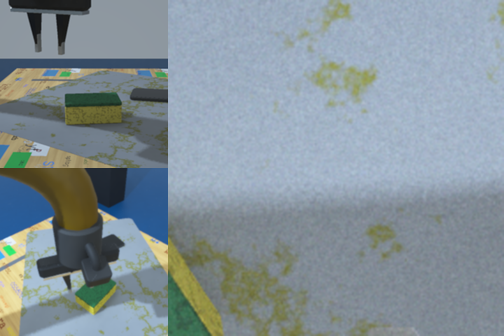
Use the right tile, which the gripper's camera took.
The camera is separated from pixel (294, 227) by 9.1 inches.
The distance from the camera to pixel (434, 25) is 8.9 inches.
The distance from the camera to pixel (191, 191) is 8.7 inches.
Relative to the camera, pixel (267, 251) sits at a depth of 9.1 inches.
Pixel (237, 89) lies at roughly 8.5 inches from the camera.
